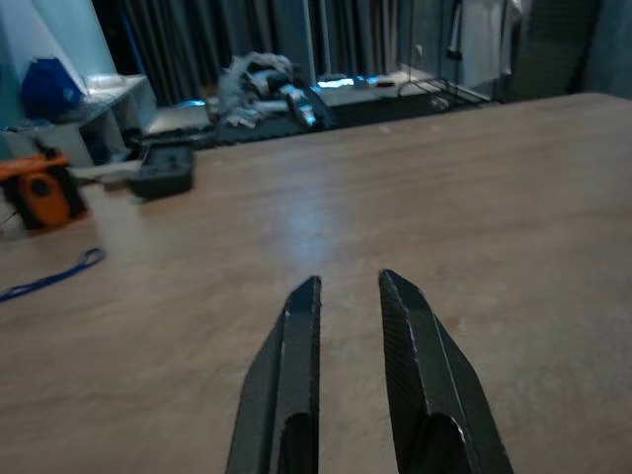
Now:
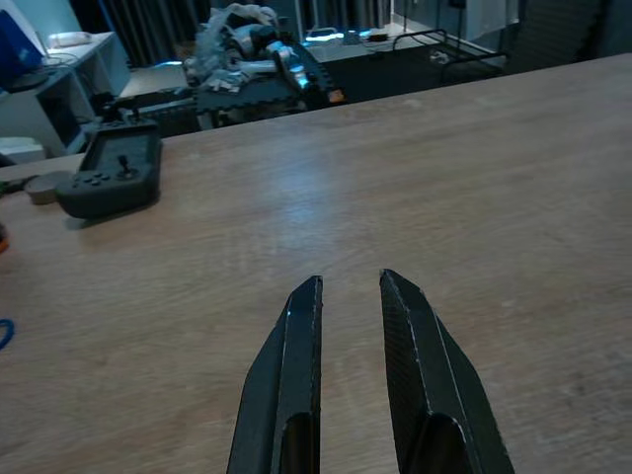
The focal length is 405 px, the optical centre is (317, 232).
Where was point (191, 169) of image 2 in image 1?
[217, 170]
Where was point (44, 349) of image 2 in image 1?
[126, 262]
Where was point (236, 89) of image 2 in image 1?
[252, 125]
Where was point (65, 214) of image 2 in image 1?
[130, 195]
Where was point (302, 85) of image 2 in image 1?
[310, 122]
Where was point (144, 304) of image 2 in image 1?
[188, 241]
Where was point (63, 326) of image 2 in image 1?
[136, 252]
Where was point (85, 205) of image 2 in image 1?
[147, 187]
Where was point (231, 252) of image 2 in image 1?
[245, 216]
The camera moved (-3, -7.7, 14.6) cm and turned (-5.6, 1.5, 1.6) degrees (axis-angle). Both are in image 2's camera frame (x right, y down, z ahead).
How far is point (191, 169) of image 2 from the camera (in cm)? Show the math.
Same point in image 1: (217, 170)
Lens distortion: small
With the camera's turn undone = (217, 170) rotated by (5.6, -1.5, -1.6) degrees = (201, 131)
Parallax in y = 131 - 169 = -38 px
Pixels from centre = 131 - 232 = -101 px
Depth = (focal length × move down - pixels from centre × move ahead) / parallax = (405 × (-7.7) - (-101) × 14.6) / (-38) = (-3118.5 - (-1474.6)) / (-38) = -1643.9 / (-38) = 43.3 cm
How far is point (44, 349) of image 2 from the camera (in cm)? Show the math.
Same point in image 1: (126, 262)
Lens distortion: small
With the camera's turn undone = (126, 262) rotated by (5.6, -1.5, -1.6) degrees = (114, 228)
Parallax in y = 228 - 349 = -121 px
Pixels from centre = 228 - 232 = -4 px
Depth = (focal length × move down - pixels from centre × move ahead) / parallax = (405 × (-7.7) - (-4) × 14.6) / (-121) = (-3118.5 - (-58.4)) / (-121) = -3060.1 / (-121) = 25.3 cm
